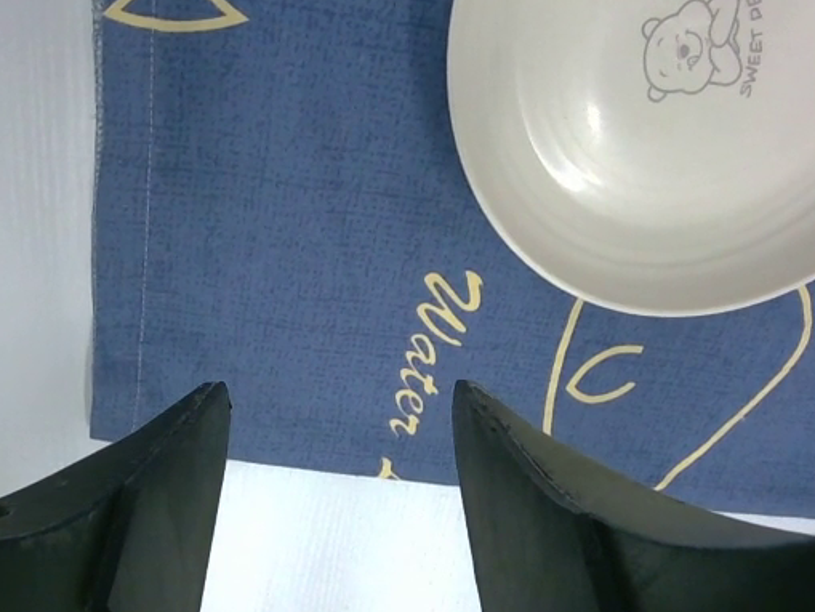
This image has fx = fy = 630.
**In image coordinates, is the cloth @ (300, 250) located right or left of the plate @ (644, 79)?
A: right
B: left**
B

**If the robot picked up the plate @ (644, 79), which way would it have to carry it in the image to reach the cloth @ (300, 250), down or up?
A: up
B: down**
B

